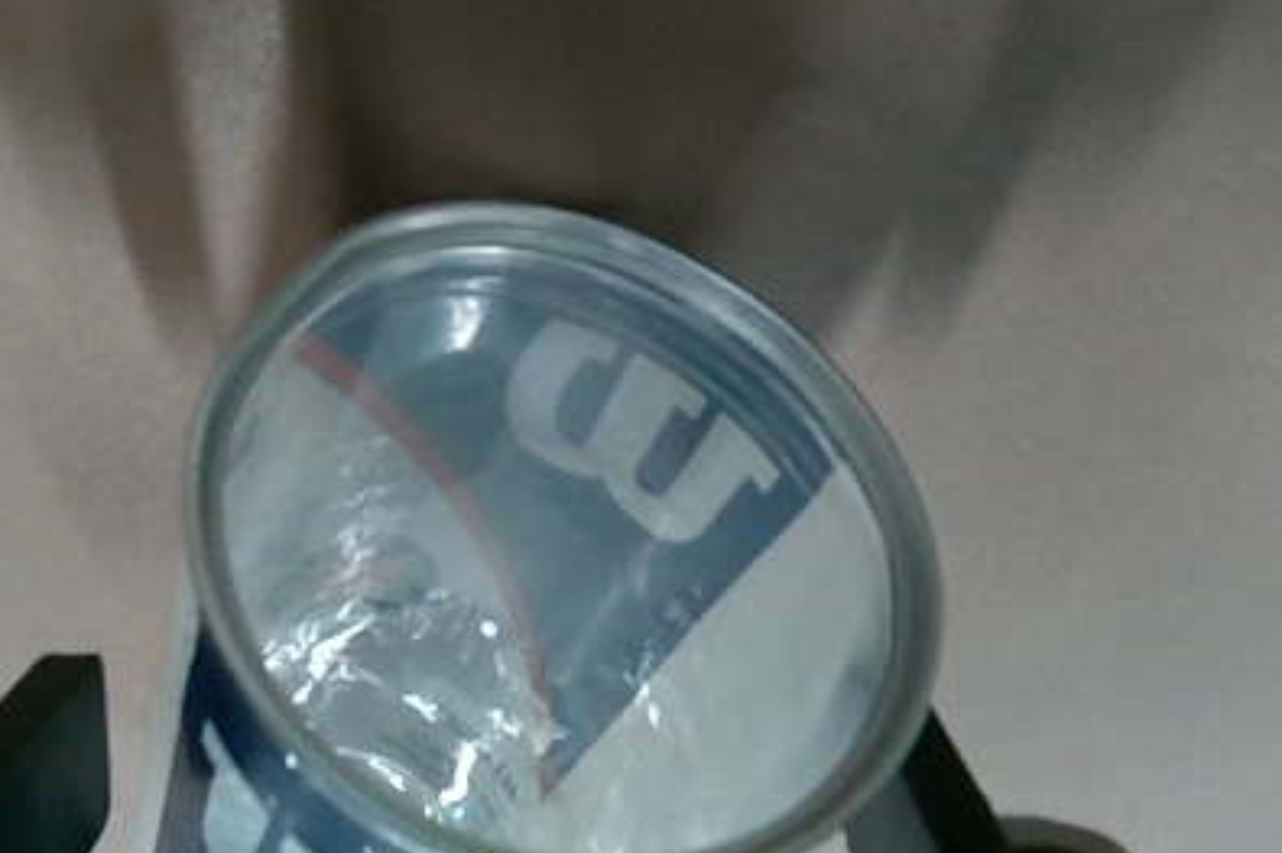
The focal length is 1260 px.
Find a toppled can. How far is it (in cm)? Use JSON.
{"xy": [569, 604], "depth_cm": 16.2}
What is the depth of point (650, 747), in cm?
15.1
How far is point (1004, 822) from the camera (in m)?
0.119
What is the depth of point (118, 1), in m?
0.127
